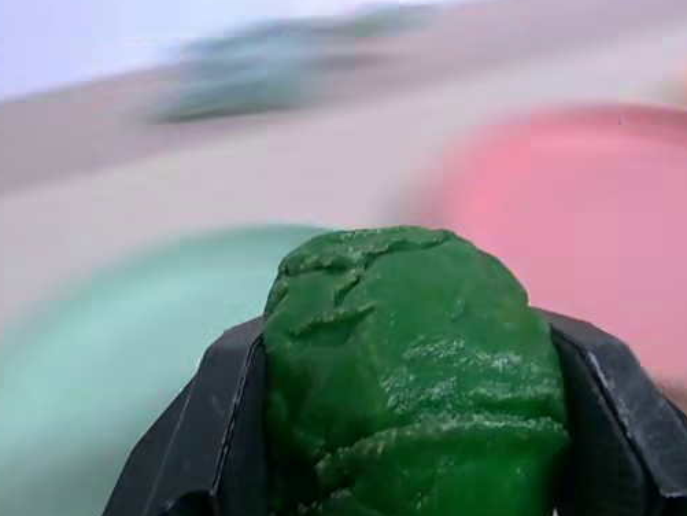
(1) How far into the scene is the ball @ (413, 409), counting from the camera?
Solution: The camera sees the ball @ (413, 409) at a depth of 6.5 cm.
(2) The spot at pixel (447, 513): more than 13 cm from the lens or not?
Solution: no
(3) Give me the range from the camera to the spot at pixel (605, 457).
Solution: The distance between the lens and the spot at pixel (605, 457) is 6.4 cm.
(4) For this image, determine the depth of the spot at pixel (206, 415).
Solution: Along the camera's viewing axis, the spot at pixel (206, 415) is 6.7 cm out.
